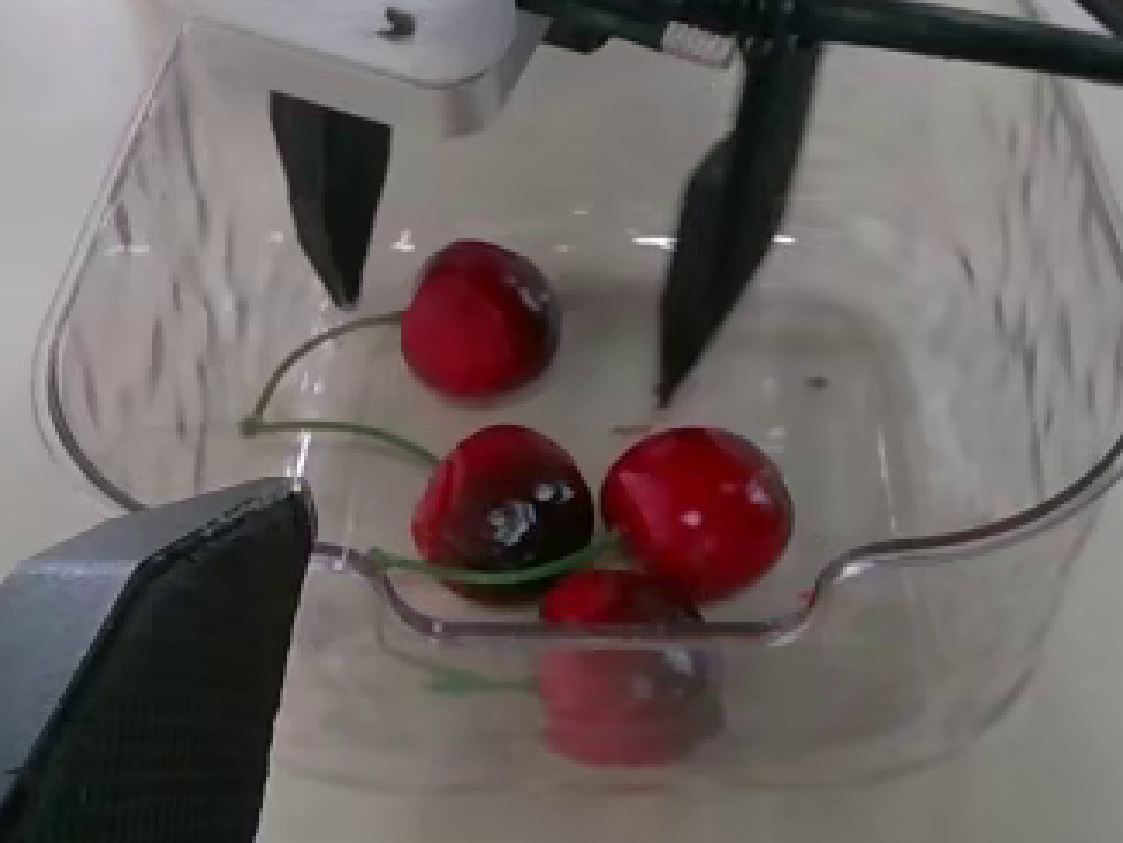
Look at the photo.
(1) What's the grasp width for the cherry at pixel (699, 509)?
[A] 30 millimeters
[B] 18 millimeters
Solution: A
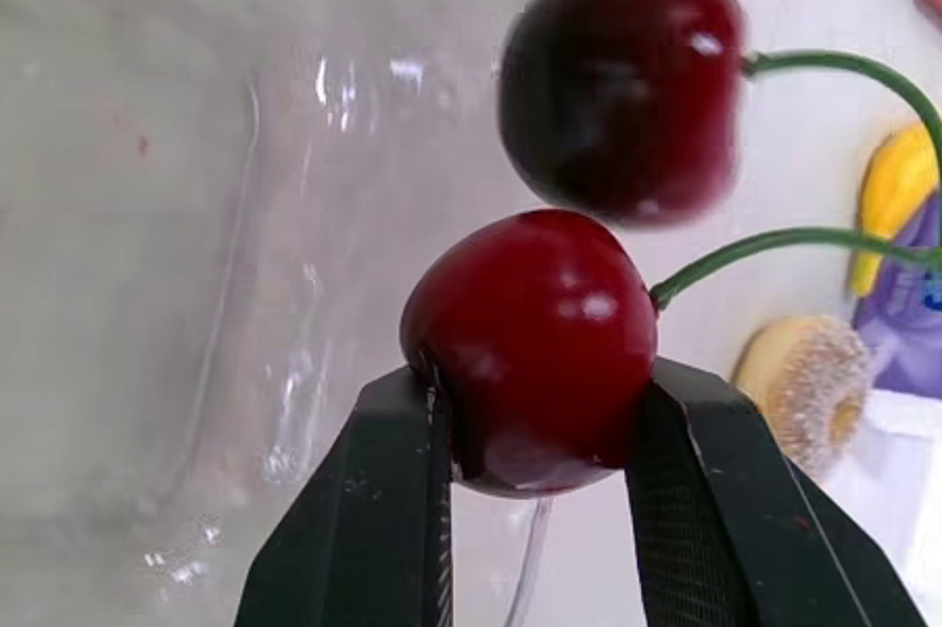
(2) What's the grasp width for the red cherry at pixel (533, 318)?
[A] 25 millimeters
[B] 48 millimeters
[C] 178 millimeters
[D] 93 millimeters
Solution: A
